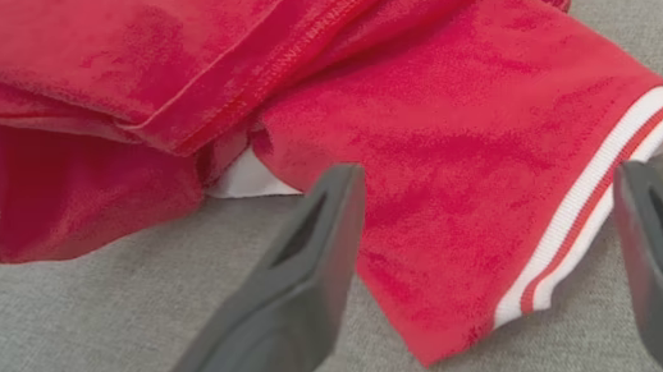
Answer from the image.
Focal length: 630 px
(1) Next, the distance between pixel (414, 233) and pixel (539, 8). [centimeters] Say it as you would aloud.
Solution: nine centimetres
(2) What distance separates pixel (78, 56) from the striped cuff near (588, 207), in centimeters? Say it as you would aloud.
Solution: fifteen centimetres
(3) In this picture, how far from the camera is the striped cuff near (588, 207), in centimeters? Say it as you would aloud.
Solution: sixteen centimetres
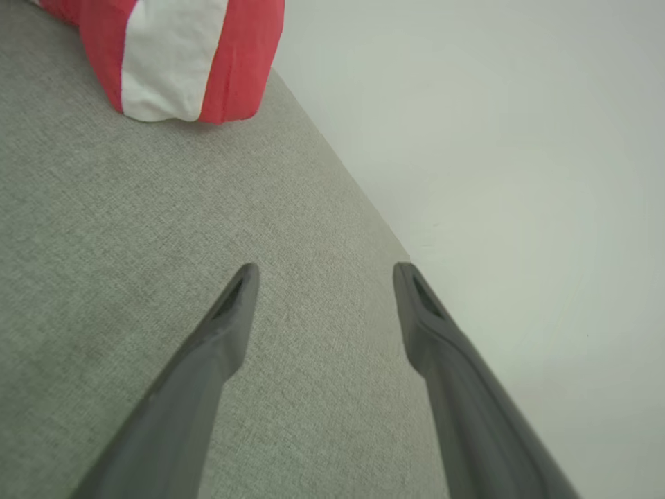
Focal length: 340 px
(4) Next, the distance between the grey cushion near (16, 278) and the white wall near (571, 172). [centimeters] Say it as you would aloud.
Solution: sixty-eight centimetres
(5) What distance separates pixel (596, 402) from pixel (35, 335), in centimeters? Say it as you would aloud.
Solution: one hundred eight centimetres
(6) In this picture, how far from the camera is the grey cushion near (16, 278), in centimeters? Say it as you would aloud.
Solution: eleven centimetres
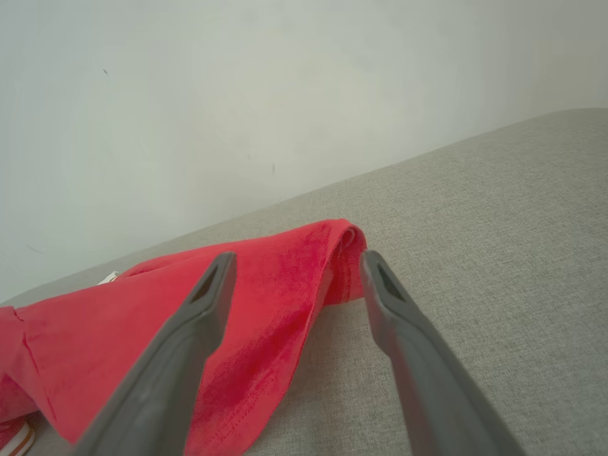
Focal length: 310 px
(7) Next, the distance between the wall near (156, 95) and pixel (316, 41). [centimeters] Say it as you would aloud.
Solution: twenty-six centimetres
(8) What distance separates pixel (602, 28) from pixel (453, 217), in centimeters? Say it as you would aloud.
Solution: forty-four centimetres
(9) In this picture, how far from the camera is the wall near (156, 95), in centimeters? Say it as you would aloud.
Solution: forty-nine centimetres
